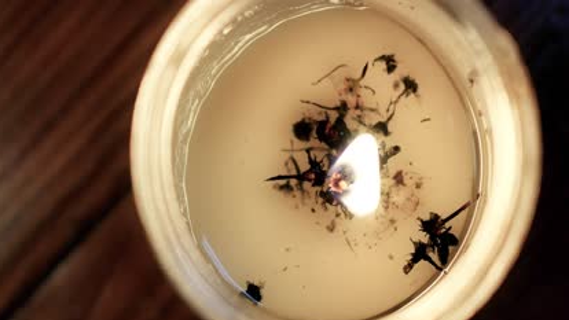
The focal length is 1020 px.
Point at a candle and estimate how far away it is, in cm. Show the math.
Location: (375, 151)
Edge pixels: (285, 316), (375, 11)
Size in the image = √((375 - 285)² + (316 - 11)²) = 318 px
True size ≈ 6.5 cm
Depth = focal length · true size / size in the image = 1020 · 6.5 / 318 = 20.8 cm
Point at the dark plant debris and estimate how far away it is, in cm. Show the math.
Location: (436, 239)
Edge pixels: (408, 272), (477, 195)
Size in the image = √((477 - 408)² + (272 - 195)²) = 103 px
True size ≈ 2.1 cm
Depth = focal length · true size / size in the image = 1020 · 2.1 / 103 = 20.8 cm
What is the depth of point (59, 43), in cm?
22.1
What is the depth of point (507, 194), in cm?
19.2
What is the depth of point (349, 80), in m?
0.210
